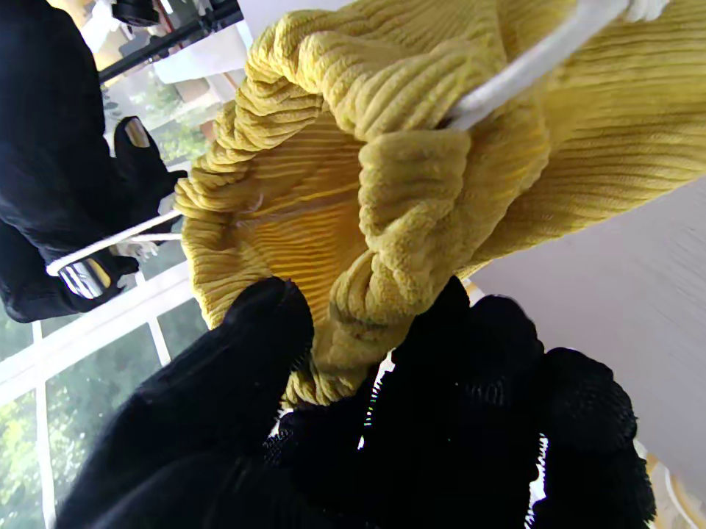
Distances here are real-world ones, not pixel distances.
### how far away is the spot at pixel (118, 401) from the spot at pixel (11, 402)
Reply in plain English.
Straight-line distance, the spot at pixel (11, 402) to the spot at pixel (118, 401): 151 millimetres.

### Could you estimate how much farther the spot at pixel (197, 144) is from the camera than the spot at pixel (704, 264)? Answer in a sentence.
With the spot at pixel (704, 264) set to zero depth, the spot at pixel (197, 144) sits at 584 millimetres.

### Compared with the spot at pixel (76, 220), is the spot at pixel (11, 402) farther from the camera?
yes

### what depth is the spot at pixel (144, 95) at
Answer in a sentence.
The camera depth at the spot at pixel (144, 95) is 985 millimetres.

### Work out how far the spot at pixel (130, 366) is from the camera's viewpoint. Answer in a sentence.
Relative to the camera, the spot at pixel (130, 366) sits at a depth of 497 millimetres.

